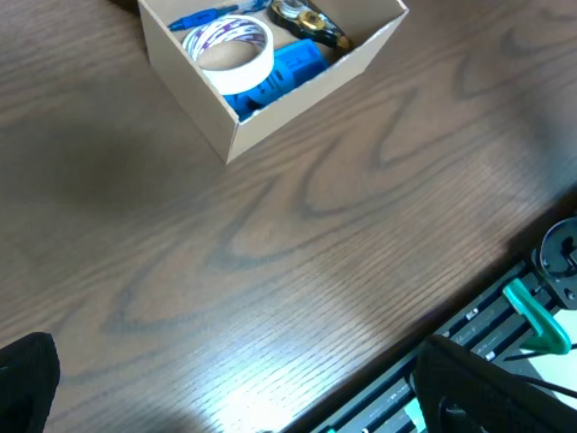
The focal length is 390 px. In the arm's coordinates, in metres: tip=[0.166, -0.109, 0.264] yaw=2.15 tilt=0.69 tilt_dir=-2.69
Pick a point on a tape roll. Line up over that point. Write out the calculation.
Tape roll: at (235, 28)
Where the gripper would land: (200, 319)
Error right in the picture ≈ 0.025 m
Error up in the picture ≈ 0.292 m
Picture right, in the arm's axes = (cos(yaw), sin(yaw)) = (cos(2.15), sin(2.15)) = (-0.547, 0.837)
Picture up, in the arm's axes = (-sin(yaw), cos(yaw)) = (-0.837, -0.547)
Move = error right × picture right + error up × picture up = 0.025 × (-0.547, 0.837) + 0.292 × (-0.837, -0.547) = (-0.258, -0.139) m
New position = tip + move = (0.166, -0.109) + (-0.258, -0.139) = (-0.092, -0.248) m
Distance to move = √((-0.258)² + (-0.139)²) = 0.293 m
Lined up already (within 0.02 m)? 0.293 ≥ 0.02, so no
